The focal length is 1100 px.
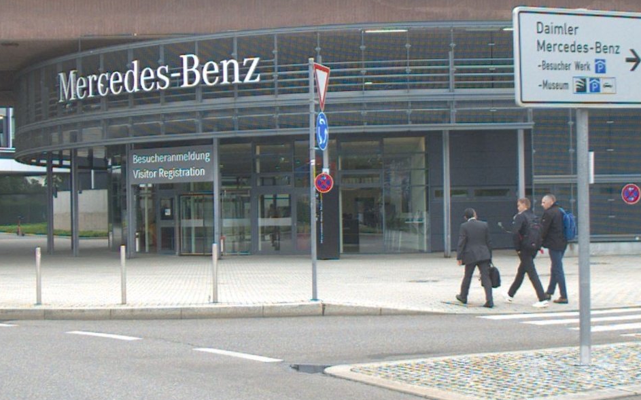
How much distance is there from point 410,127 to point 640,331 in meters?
20.8

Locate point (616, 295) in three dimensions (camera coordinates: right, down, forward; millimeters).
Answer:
(5316, 1633, 20061)

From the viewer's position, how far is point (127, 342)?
44.9ft

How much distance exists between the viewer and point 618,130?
130 ft

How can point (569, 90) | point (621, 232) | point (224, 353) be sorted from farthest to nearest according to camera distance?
1. point (621, 232)
2. point (224, 353)
3. point (569, 90)

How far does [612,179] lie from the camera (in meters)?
35.5

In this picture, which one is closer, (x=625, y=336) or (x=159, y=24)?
(x=625, y=336)

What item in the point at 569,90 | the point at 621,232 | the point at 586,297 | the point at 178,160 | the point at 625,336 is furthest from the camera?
the point at 178,160

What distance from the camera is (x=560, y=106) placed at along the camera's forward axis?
10747 millimetres

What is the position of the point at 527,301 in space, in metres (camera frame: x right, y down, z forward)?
(3.55, 1.66, 19.13)

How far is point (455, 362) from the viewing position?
1141 centimetres

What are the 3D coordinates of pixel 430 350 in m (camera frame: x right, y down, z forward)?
(1.26, 1.65, 12.70)

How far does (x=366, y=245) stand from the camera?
39.0m

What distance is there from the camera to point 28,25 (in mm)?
39655

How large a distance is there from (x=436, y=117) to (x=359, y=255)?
5622 millimetres

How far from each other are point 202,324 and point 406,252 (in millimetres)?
22946

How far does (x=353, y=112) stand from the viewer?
35.2 metres

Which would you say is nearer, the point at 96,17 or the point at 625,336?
the point at 625,336

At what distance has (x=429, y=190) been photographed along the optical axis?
39.0m

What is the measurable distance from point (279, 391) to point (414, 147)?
3140 centimetres

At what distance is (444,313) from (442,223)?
72.2 ft

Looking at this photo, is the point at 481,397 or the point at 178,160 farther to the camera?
the point at 178,160

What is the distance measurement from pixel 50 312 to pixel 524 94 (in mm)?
9259
